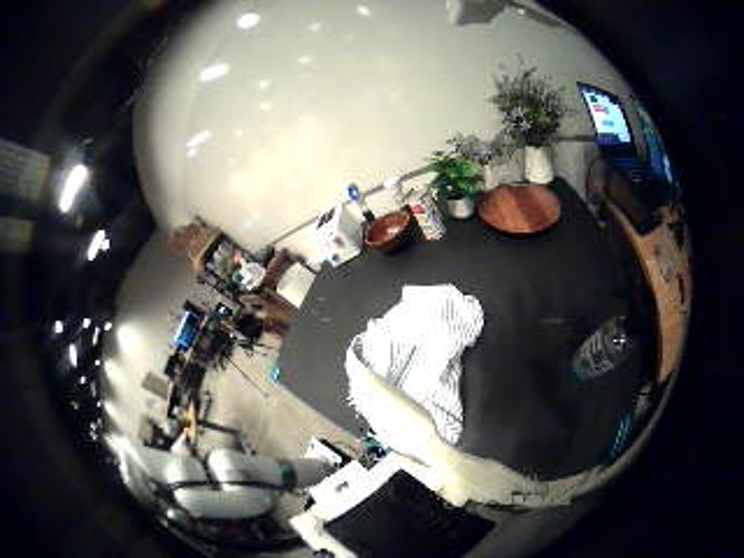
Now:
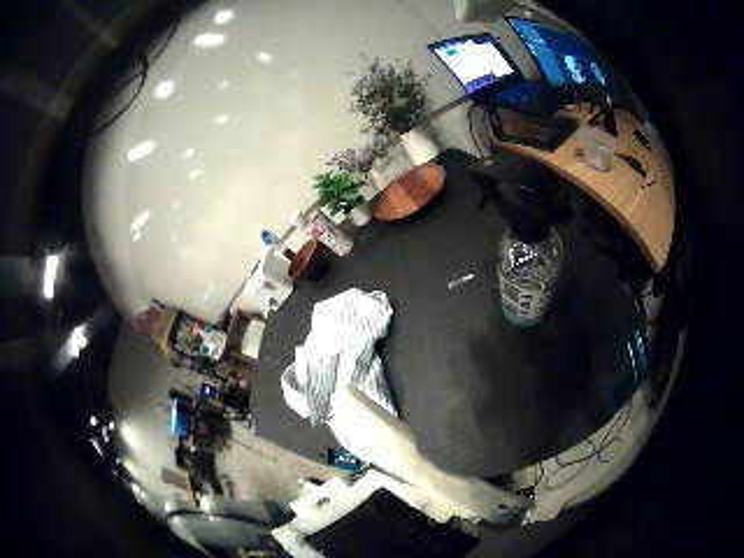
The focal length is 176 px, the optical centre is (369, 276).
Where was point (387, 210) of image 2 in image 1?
[495, 216]
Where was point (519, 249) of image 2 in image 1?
[617, 334]
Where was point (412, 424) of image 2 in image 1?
[470, 429]
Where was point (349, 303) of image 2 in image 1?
[450, 301]
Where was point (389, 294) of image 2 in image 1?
[482, 305]
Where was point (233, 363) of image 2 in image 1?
[264, 298]
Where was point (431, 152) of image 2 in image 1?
[548, 175]
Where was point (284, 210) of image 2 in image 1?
[374, 169]
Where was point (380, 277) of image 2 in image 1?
[472, 283]
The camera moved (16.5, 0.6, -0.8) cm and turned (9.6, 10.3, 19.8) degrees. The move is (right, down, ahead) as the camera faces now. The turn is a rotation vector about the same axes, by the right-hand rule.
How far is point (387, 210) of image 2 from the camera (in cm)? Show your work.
Match in image 1: (495, 216)
Lens distortion: too large to triangulate
Depth ≈ 53.3 cm
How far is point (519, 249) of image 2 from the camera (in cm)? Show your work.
Match in image 1: (617, 334)
Lens distortion: too large to triangulate
Depth ≈ 11.5 cm
